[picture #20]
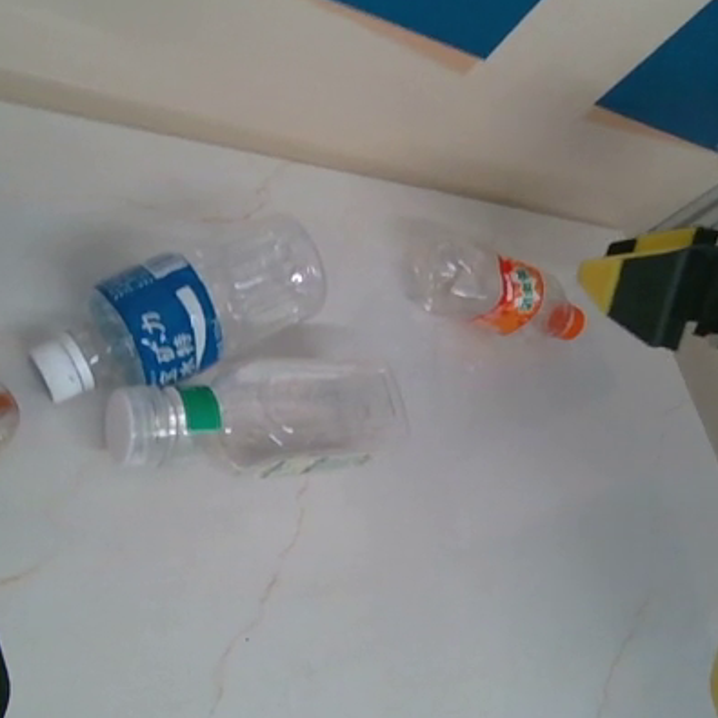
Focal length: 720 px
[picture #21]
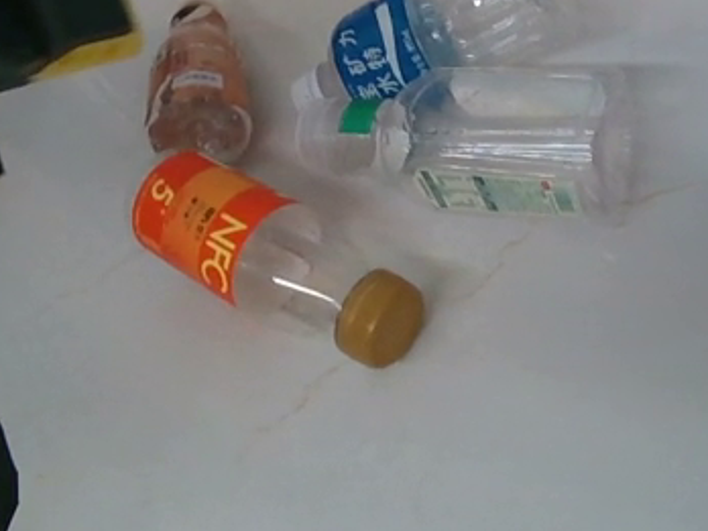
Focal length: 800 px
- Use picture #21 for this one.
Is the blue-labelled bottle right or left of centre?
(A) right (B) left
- A
